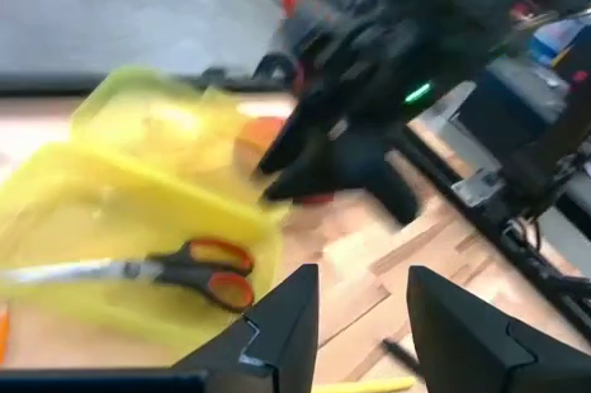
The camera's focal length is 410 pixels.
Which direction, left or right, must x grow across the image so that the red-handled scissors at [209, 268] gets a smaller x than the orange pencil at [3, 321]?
Left.
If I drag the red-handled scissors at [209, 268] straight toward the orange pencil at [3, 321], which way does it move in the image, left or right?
Left.
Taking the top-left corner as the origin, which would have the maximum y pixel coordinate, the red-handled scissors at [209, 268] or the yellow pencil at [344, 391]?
The yellow pencil.
